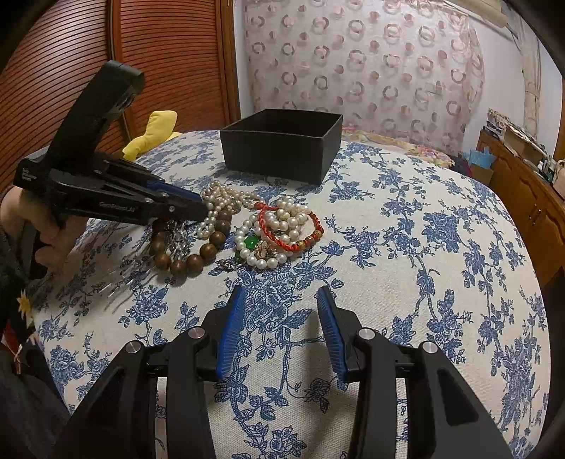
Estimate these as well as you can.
What's the distance to the surface at 156,324 from the camera position in centimetres?
12.6
Estimate the distance between the camera and the surface at 161,172. In centimetres, please.
29.6
How far is the surface at 271,138 beyond the surface at 206,371 as seen from the camera in centimetres?
15.5
Depth of the surface at 140,149 from the viewer in centimetres?
54.3
how far is the surface at 293,77 from the surface at 428,249 in real life
In centimetres, please.
218.3
Could you estimate how far the surface at 428,249 is from the camera in centimetres?
16.3
What's the z-distance of the surface at 293,77 from the camera in centimetres?
168.2
